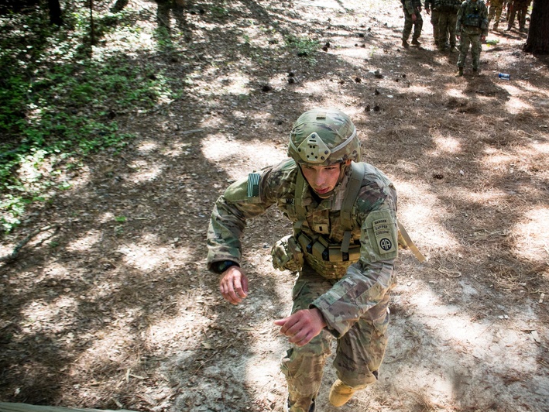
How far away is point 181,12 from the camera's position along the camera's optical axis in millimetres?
13499

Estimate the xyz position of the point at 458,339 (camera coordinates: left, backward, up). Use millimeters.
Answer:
(-1600, -4111, -1165)

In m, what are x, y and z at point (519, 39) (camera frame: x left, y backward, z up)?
(-6.94, -13.41, 4.74)

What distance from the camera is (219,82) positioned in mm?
10118

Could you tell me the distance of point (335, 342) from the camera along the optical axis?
4343mm

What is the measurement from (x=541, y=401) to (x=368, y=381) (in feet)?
5.13

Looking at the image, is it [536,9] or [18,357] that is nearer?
[18,357]

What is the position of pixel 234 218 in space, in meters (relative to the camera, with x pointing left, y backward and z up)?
(0.25, -3.12, -0.08)

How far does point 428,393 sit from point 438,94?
7589 mm

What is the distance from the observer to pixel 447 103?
9385 mm

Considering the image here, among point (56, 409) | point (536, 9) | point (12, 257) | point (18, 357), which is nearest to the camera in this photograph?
point (56, 409)

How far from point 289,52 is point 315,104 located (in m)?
3.19

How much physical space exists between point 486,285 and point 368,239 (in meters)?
2.76

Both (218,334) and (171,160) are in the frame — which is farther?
(171,160)

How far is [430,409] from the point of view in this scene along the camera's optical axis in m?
3.53

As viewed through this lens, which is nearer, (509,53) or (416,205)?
(416,205)

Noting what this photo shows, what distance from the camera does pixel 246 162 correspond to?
7348 millimetres

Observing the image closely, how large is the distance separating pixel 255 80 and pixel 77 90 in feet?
11.3

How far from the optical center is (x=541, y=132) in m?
7.96

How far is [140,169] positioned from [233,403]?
4.28 meters

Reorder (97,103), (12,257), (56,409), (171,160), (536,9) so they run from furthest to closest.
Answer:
1. (536,9)
2. (97,103)
3. (171,160)
4. (12,257)
5. (56,409)

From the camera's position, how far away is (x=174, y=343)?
441 cm

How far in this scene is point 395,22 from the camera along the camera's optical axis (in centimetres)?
1562
